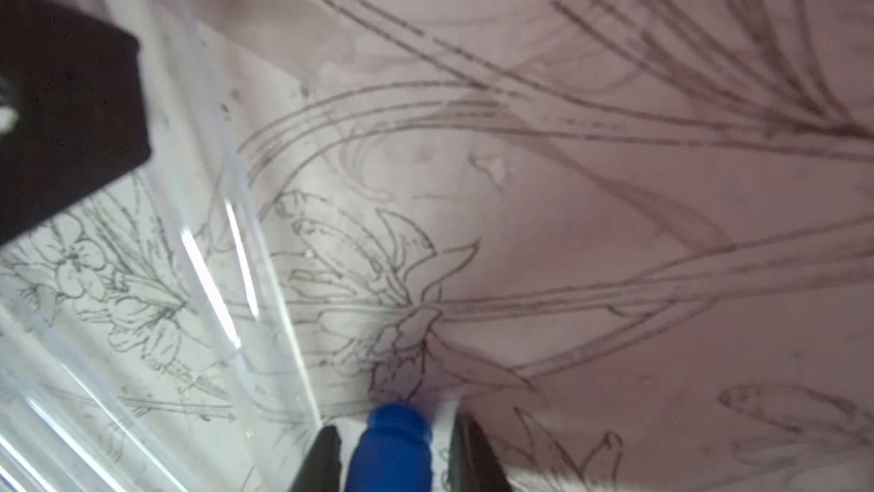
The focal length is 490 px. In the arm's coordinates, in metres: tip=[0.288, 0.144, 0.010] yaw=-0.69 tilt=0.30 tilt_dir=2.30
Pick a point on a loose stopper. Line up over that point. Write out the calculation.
Loose stopper: at (387, 477)
Where the gripper would land: (400, 455)
Offset right in the picture ≈ 0.002 m
Offset up in the picture ≈ 0.010 m, after correcting for the viewing angle (in raw pixels, the point is below the landing spot)
Picture right, in the arm's axes = (cos(yaw), sin(yaw)) = (cos(-0.69), sin(-0.69)) = (0.771, -0.637)
Picture up, in the arm's axes = (-sin(yaw), cos(yaw)) = (0.637, 0.771)
Move = offset right × picture right + offset up × picture up = 0.002 × (0.771, -0.637) + 0.010 × (0.637, 0.771) = (0.008, 0.006) m
Goal = tip + move = (0.288, 0.144) + (0.008, 0.006) = (0.296, 0.150) m
Length of the move = √(0.008² + 0.006²) = 0.010 m
Lined up before the move (within 0.02 m)? 0.010 < 0.02, so yes
